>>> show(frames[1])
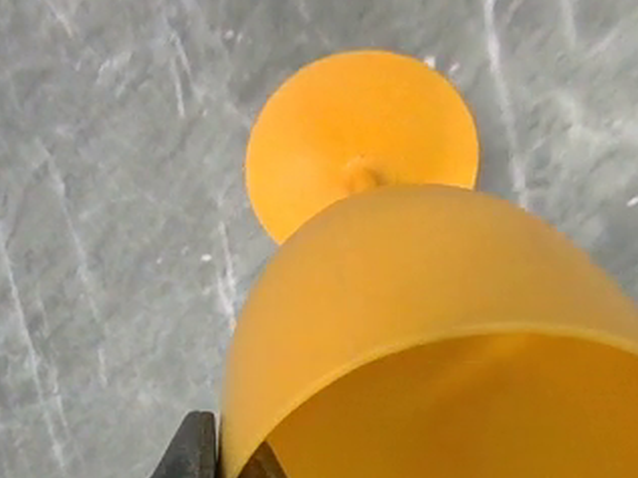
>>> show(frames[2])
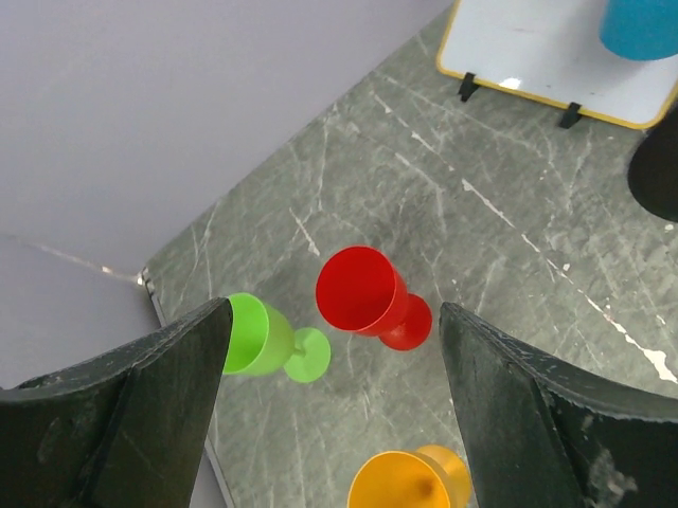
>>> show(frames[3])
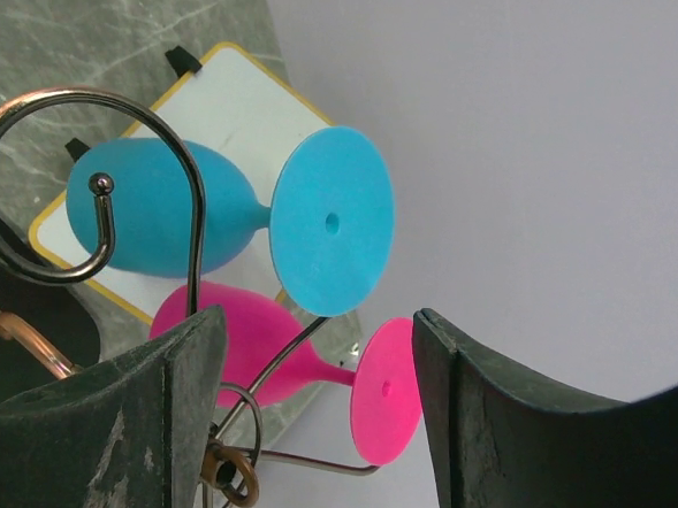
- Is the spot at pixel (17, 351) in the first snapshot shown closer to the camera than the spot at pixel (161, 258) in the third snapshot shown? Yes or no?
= No.
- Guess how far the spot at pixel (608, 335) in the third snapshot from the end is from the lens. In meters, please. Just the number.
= 0.104
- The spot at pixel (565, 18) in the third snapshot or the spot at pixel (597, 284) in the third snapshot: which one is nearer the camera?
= spot at pixel (565, 18) in the third snapshot
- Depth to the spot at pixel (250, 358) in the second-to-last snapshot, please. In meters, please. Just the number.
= 0.483
